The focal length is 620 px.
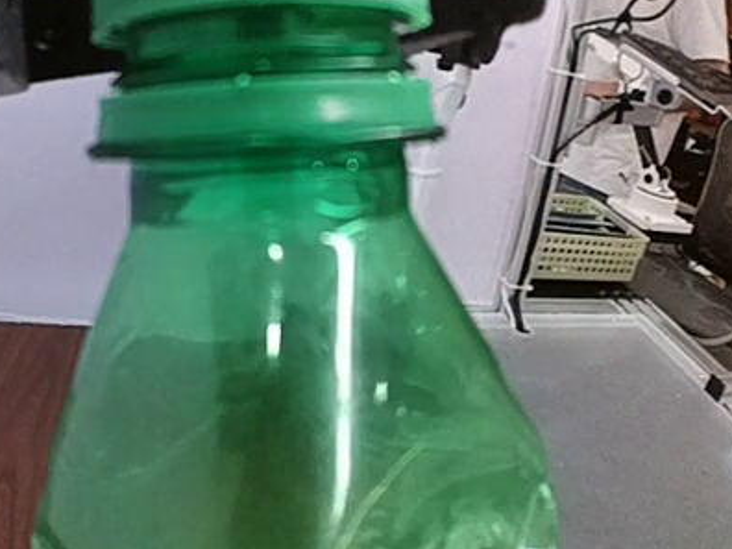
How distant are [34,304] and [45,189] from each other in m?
0.149

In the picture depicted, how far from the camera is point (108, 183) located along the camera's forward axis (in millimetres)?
644

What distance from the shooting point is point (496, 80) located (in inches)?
27.60

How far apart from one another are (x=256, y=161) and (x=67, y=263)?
0.696m

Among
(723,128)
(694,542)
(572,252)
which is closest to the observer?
(694,542)

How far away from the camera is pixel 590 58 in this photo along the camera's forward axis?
0.692m

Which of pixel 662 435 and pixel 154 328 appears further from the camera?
pixel 662 435

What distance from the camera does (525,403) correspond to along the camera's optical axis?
2.134ft

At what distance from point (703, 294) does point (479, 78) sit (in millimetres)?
1462

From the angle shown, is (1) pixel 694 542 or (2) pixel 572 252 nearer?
(1) pixel 694 542

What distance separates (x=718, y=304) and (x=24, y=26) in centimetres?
201.1

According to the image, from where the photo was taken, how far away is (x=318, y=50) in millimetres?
60

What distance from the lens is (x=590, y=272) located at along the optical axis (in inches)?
38.89

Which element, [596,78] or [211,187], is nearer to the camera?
[211,187]

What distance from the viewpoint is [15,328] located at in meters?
0.624

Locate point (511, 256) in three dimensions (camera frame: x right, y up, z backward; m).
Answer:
(0.192, 0.024, -0.807)

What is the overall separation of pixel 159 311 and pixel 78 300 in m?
0.711

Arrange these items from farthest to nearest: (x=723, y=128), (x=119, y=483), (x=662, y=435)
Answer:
(x=723, y=128) > (x=662, y=435) > (x=119, y=483)

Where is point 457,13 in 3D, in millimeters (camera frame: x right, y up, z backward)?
(15, 40, -89)

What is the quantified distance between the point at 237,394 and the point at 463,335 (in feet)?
0.085

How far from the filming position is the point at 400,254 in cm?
6.5

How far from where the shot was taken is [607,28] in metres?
0.610

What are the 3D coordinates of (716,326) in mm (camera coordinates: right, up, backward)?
(1005, -151, -1590)
